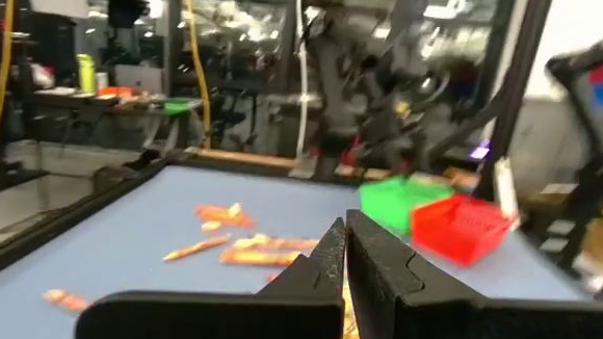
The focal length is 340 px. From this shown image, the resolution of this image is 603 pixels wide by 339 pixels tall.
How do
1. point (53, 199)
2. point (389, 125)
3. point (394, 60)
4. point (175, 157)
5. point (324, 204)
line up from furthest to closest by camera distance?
point (53, 199)
point (175, 157)
point (324, 204)
point (389, 125)
point (394, 60)

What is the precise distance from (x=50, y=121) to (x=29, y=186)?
1.130m

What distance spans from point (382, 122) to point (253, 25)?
3167 millimetres

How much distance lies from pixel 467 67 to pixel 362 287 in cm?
354.5

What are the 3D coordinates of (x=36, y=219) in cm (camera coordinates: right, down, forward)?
(-161.4, 30.7, 205.0)

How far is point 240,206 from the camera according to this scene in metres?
0.612

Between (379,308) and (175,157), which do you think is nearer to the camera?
(379,308)

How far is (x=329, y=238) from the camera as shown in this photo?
3.26 inches

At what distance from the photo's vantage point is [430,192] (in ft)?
2.162

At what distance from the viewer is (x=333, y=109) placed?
741 mm

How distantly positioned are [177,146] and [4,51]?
1057 millimetres

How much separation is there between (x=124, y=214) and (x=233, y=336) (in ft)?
1.862

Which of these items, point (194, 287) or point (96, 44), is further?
point (96, 44)

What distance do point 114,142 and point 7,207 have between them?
141.8cm

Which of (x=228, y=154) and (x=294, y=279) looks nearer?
(x=294, y=279)

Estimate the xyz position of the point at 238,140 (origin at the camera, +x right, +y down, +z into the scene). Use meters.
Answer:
(-0.675, -0.308, 3.632)

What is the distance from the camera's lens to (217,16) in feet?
10.835

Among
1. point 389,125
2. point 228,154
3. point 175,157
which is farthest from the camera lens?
point 228,154

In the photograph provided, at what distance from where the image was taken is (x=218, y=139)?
11.823ft

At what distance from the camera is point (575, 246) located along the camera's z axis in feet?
2.453

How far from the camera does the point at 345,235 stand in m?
0.086

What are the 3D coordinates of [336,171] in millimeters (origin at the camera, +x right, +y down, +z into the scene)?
(84, 4, 810)

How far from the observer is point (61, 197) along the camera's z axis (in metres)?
2.405
